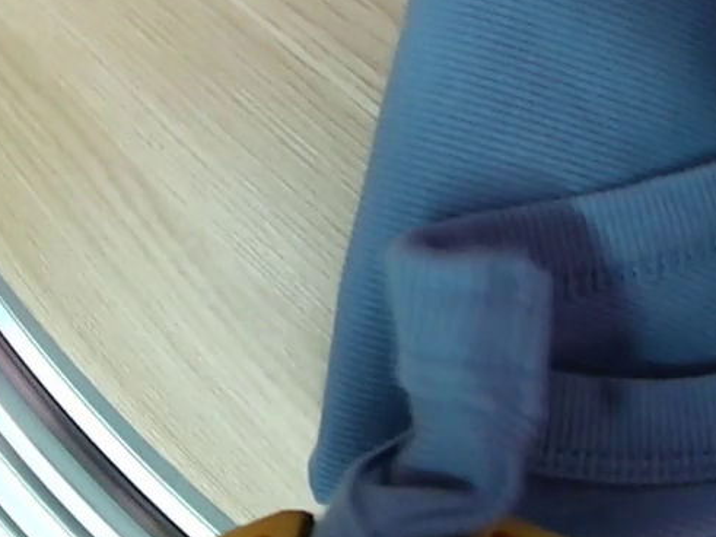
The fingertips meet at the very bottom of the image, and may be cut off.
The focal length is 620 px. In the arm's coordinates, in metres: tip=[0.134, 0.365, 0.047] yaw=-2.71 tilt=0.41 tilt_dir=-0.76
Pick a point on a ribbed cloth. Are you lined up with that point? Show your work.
Ribbed cloth: pixel (637, 305)
Where the gripper would land: (387, 536)
Error right in the picture: about 0.044 m
Error up in the picture: about 0.034 m
Picture right, in the arm's axes = (cos(yaw), sin(yaw)) = (cos(-2.71), sin(-2.71)) = (-0.908, -0.418)
Picture up, in the arm's axes = (-sin(yaw), cos(yaw)) = (0.418, -0.908)
Move = error right * picture right + error up * picture up = 0.044 * (-0.908, -0.418) + 0.034 * (0.418, -0.908) = (-0.026, -0.049) m
Target = tip + move = (0.134, 0.365) + (-0.026, -0.049) = (0.108, 0.316) m
Length of the move = sqrt((-0.026)^2 + (-0.049)^2) = 0.055 m
Lined up (within 0.02 m)? 0.055 >= 0.02, so no
